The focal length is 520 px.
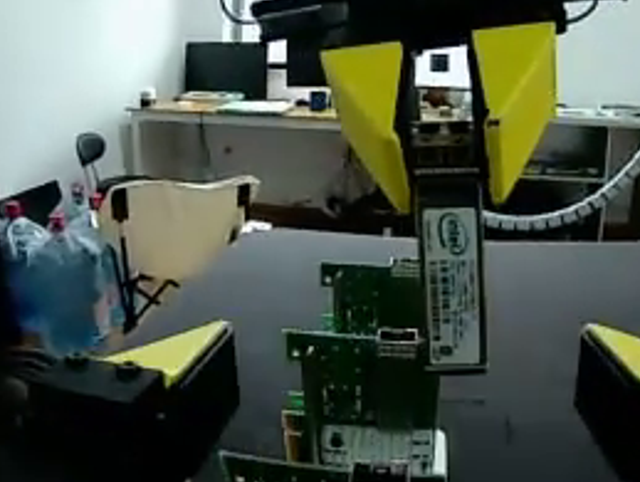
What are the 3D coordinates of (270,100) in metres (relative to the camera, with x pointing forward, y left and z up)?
(3.091, 0.314, 0.848)

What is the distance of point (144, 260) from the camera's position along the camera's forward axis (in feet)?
5.068

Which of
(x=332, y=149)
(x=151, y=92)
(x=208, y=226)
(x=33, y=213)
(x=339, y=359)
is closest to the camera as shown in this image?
(x=339, y=359)

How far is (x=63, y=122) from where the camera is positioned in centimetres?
235.6

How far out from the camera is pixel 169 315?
52.7cm

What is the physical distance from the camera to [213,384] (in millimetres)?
109

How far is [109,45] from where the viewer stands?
257.1 centimetres

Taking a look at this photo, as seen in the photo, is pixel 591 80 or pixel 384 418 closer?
pixel 384 418

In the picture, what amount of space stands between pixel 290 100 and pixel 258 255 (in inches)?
98.20

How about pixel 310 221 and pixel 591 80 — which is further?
pixel 310 221

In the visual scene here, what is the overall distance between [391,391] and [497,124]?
12.5 cm

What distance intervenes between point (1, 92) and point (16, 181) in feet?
1.336

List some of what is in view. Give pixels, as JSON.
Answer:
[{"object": "optical module", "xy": [450, 270]}]

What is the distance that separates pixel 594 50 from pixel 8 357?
300.1 centimetres

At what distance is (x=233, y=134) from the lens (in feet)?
10.673

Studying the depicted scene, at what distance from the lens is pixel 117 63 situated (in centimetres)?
266.9

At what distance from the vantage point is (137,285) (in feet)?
5.281

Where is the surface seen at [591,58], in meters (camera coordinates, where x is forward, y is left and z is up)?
(2.523, -1.536, 1.006)
